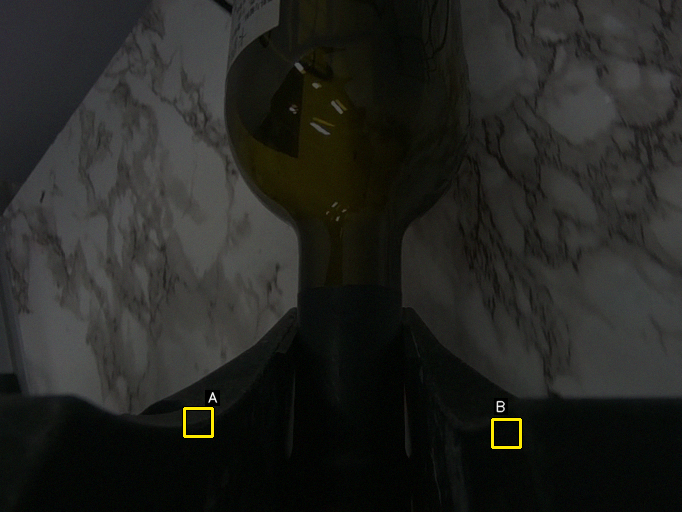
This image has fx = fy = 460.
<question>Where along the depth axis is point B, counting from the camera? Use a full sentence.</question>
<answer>From the lens, point B is about 4.1 cm away.</answer>
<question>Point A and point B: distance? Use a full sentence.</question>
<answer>Point B lies at a distance from point A of about 3.8 cm.</answer>
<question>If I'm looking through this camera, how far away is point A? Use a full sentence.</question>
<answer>The depth of point A is 6.0 cm.</answer>
